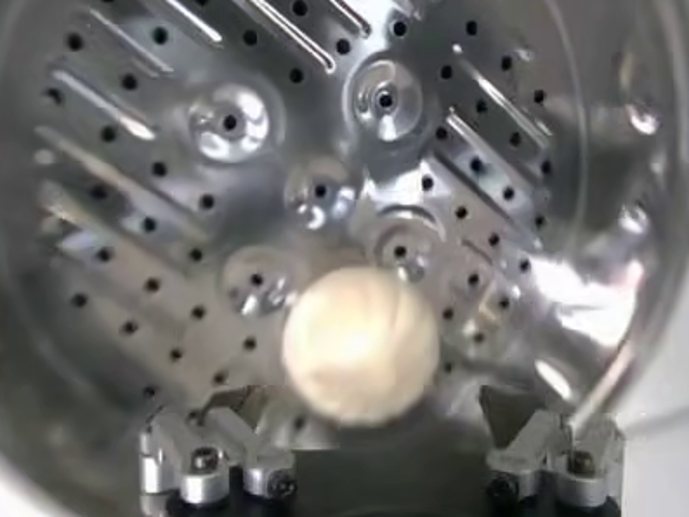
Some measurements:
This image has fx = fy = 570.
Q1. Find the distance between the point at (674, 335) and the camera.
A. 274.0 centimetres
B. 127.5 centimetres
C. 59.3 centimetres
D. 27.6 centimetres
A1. C

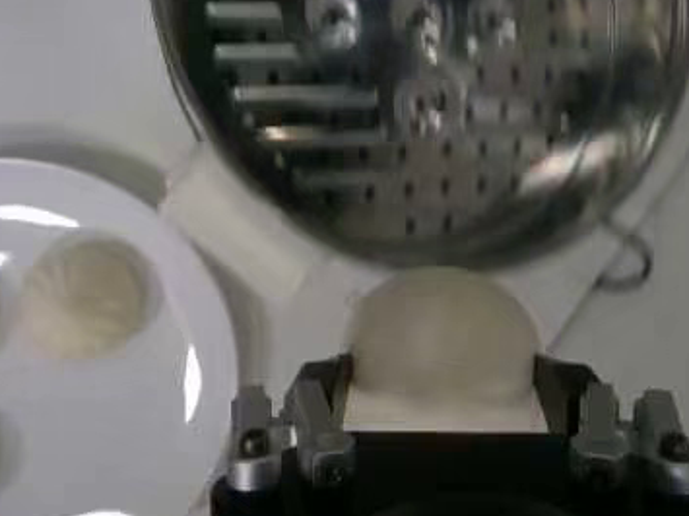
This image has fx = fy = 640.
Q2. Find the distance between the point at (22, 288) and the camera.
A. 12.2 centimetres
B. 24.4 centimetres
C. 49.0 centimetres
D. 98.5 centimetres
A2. C

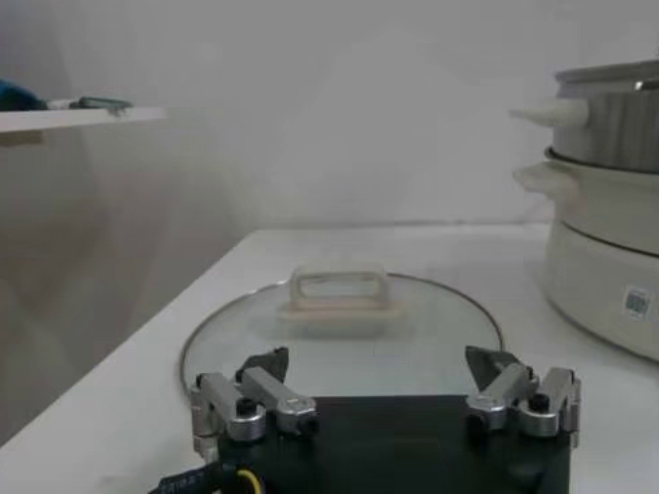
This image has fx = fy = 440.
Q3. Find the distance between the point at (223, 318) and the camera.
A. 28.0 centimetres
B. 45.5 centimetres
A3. B

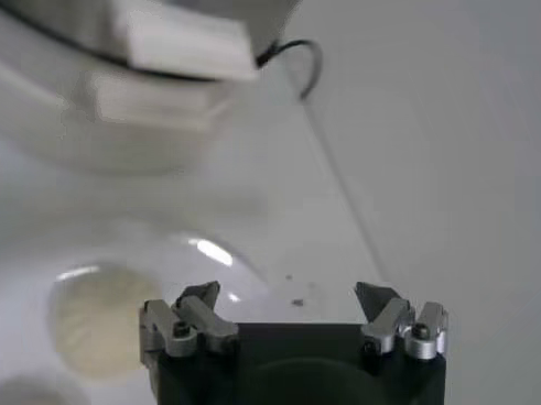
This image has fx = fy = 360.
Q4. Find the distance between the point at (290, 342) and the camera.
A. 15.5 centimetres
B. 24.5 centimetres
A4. A

